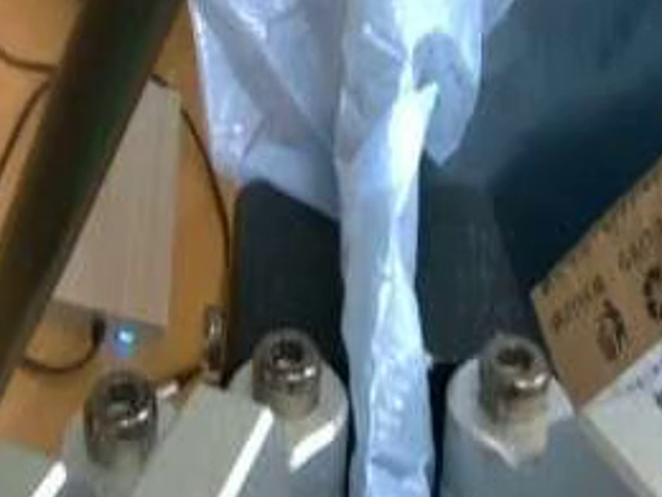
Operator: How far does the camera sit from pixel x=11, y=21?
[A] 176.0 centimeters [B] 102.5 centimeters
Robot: [B] 102.5 centimeters
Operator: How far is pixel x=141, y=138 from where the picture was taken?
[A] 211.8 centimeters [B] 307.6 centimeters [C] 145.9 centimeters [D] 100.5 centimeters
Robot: [D] 100.5 centimeters
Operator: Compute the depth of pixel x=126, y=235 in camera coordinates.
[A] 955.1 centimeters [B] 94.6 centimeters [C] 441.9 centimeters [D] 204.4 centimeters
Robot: [B] 94.6 centimeters
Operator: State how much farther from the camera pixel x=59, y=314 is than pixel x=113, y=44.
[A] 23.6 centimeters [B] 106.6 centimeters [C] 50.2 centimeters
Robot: [C] 50.2 centimeters
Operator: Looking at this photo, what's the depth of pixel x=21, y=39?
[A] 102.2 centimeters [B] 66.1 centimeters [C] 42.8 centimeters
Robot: [A] 102.2 centimeters
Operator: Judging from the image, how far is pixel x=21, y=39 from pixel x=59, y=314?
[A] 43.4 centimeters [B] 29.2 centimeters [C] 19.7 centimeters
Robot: [B] 29.2 centimeters
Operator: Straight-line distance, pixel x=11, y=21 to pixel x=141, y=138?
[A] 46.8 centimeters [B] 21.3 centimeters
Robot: [B] 21.3 centimeters
